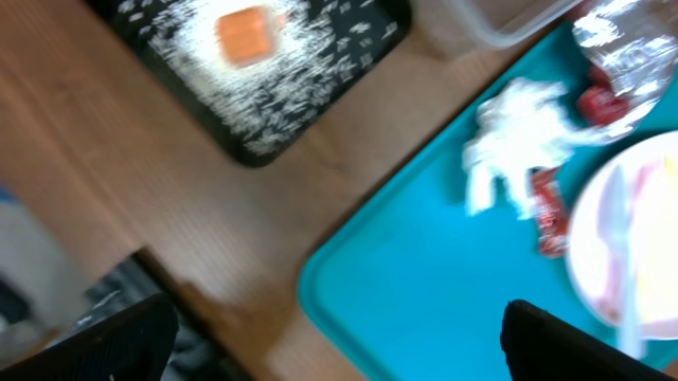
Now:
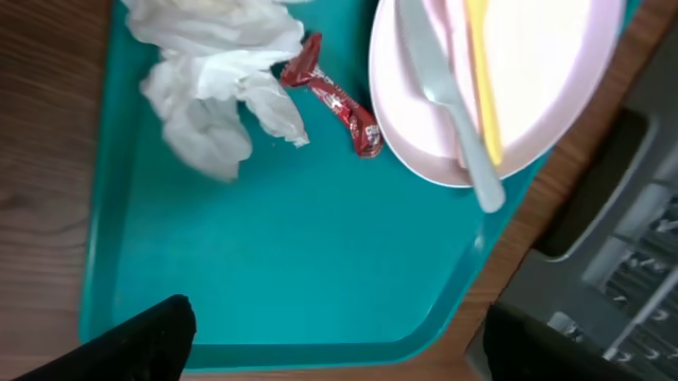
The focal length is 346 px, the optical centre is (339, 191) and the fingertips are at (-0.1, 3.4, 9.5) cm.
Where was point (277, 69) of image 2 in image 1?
[534, 170]
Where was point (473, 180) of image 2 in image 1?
[621, 326]
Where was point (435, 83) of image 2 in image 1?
[617, 234]
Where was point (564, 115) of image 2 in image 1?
out of view
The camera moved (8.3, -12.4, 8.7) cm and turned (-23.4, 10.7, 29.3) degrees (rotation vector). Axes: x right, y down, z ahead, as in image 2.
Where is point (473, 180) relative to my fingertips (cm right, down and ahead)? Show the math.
In image 1: (621, 326)
Lens distortion: small
Corrected for the turn = (621, 326) rotated by (23.4, -10.7, -29.3) degrees = (522, 57)
Shift in y = 57 - 180 = -123 px
Pixels from centre = 57 - 191 = -134 px
Depth = (focal length * move down - pixels from centre * move ahead) / shift = (346 * (-12.4) - (-134) * 8.7) / (-123) = (-4290.4 - (-1165.8)) / (-123) = -3124.6 / (-123) = 25.4 cm
Right of the camera = (x - centre x) * depth / focal length = (473 - 339) * 25.4 / 346 = 9.8 cm
Down from the camera = (y - centre y) * depth / focal length = (180 - 191) * 25.4 / 346 = -0.8 cm
From the fingertips = (right, down, depth) - fingertips = (9.8, -0.8, 25.4) - (-0.1, 3.4, 9.5) = (9.9, -4.2, 15.9) cm
Would the fingertips close on that exact spot? no
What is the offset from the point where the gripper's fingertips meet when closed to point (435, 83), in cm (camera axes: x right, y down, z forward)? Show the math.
In image 1: (617, 234)
Lens distortion: small
Corrected for the turn = (617, 234) rotated by (23.4, -10.7, -29.3) degrees = (499, -28)
Shift in y = -28 - 83 = -111 px
Pixels from centre = -28 - 191 = -219 px
Depth = (focal length * move down - pixels from centre * move ahead) / shift = (346 * (-12.4) - (-219) * 8.7) / (-111) = (-4290.4 - (-1905.3)) / (-111) = -2385.1 / (-111) = 21.5 cm
Right of the camera = (x - centre x) * depth / focal length = (435 - 339) * 21.5 / 346 = 6.0 cm
Down from the camera = (y - centre y) * depth / focal length = (83 - 191) * 21.5 / 346 = -6.7 cm
From the fingertips = (right, down, depth) - fingertips = (6.0, -6.7, 21.5) - (-0.1, 3.4, 9.5) = (6.1, -10.1, 12.0) cm
Would the fingertips close on that exact spot? no
